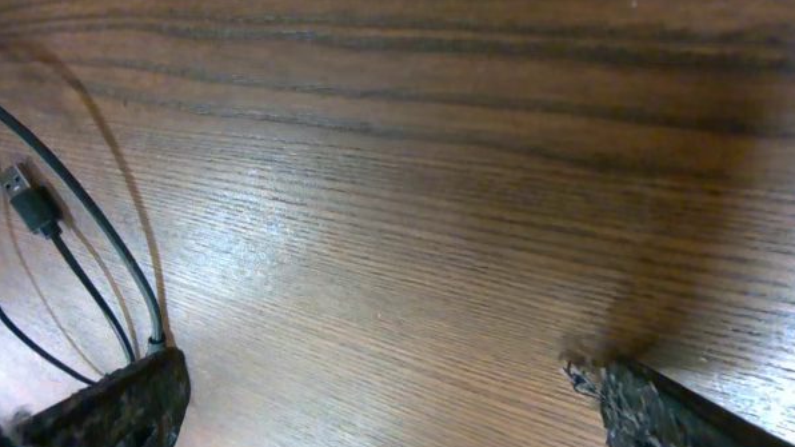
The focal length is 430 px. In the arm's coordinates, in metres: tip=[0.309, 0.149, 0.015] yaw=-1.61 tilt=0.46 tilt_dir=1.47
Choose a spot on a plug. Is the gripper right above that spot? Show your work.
Plug: pixel (31, 198)
Going straight down, the gripper lands at: (442, 310)
Gap right in the image ≈ -0.198 m
Gap up in the image ≈ -0.001 m
Image right, in the arm's axes = (cos(yaw), sin(yaw)) = (cos(-1.61), sin(-1.61)) = (-0.039, -0.999)
Image up, in the arm's axes = (-sin(yaw), cos(yaw)) = (0.999, -0.039)
Move = gap right * image right + gap up * image up = -0.198 * (-0.039, -0.999) + (-0.001) * (0.999, -0.039) = (0.007, 0.198) m
Target = tip + move = (0.309, 0.149) + (0.007, 0.198) = (0.316, 0.347) m
Length of the move = sqrt(0.007^2 + 0.198^2) = 0.198 m
Lined up (within 0.02 m)? 0.198 >= 0.02, so no
